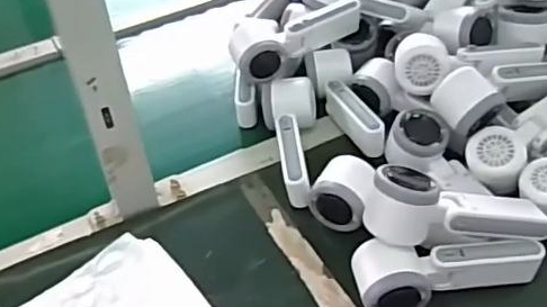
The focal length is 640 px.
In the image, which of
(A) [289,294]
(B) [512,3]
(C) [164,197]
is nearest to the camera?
(A) [289,294]

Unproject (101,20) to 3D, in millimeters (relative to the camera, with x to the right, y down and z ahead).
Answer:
(-136, -105, 505)

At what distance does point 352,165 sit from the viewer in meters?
0.631

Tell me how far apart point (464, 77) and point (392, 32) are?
0.184 m

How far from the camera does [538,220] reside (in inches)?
22.47

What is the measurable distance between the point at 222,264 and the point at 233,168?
136mm

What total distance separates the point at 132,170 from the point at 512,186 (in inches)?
14.69

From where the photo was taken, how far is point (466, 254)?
56.7 cm

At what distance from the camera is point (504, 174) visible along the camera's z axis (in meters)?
0.621

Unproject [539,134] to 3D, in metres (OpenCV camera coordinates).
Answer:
(0.268, -0.019, 0.640)

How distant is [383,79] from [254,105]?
0.154 meters

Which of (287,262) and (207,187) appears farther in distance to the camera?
(207,187)

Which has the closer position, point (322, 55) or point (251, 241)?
point (251, 241)

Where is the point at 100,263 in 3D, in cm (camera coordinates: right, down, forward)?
(-14.6, 9.3, 54.8)

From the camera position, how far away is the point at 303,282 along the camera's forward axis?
0.601m

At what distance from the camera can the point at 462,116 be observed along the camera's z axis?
25.49 inches

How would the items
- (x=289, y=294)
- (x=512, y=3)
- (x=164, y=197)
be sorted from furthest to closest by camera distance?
(x=512, y=3), (x=164, y=197), (x=289, y=294)

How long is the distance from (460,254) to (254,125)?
0.978 feet

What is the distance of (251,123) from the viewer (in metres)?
0.761

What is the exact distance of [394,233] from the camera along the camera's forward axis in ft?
1.832

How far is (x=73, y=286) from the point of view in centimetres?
53.4

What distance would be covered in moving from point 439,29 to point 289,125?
0.211m
